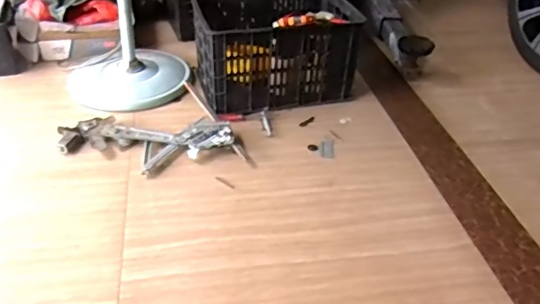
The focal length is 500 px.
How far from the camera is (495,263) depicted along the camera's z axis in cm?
115.1

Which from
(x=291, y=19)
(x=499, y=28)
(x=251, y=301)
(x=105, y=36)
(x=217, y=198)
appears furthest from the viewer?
(x=499, y=28)

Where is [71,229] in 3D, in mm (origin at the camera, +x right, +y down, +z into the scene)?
(-476, 187, 1192)

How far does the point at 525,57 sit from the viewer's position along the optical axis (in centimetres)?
197.3

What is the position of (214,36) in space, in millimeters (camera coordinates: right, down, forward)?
(-160, -331, 1423)

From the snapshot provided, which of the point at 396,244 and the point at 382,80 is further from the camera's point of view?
the point at 382,80

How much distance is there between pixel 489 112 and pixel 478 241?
0.976 m

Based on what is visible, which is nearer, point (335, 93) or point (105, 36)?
point (335, 93)

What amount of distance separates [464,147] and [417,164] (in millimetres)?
217

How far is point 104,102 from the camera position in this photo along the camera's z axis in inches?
62.77

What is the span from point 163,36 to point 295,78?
29.36 inches

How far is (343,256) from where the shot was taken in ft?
3.740

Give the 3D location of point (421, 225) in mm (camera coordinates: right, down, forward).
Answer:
(360, 176, 1188)

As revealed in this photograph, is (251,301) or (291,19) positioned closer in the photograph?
(251,301)

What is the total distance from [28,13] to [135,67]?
495 mm

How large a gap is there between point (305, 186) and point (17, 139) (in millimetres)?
853

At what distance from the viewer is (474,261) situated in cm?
113.0

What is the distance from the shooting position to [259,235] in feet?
3.883

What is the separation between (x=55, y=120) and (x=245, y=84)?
0.591 m

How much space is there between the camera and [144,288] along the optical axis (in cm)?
102.7

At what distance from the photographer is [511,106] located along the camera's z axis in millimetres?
1918

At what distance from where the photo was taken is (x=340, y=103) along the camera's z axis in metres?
1.696

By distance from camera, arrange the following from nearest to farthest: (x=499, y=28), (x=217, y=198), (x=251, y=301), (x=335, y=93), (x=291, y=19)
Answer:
(x=251, y=301)
(x=217, y=198)
(x=291, y=19)
(x=335, y=93)
(x=499, y=28)
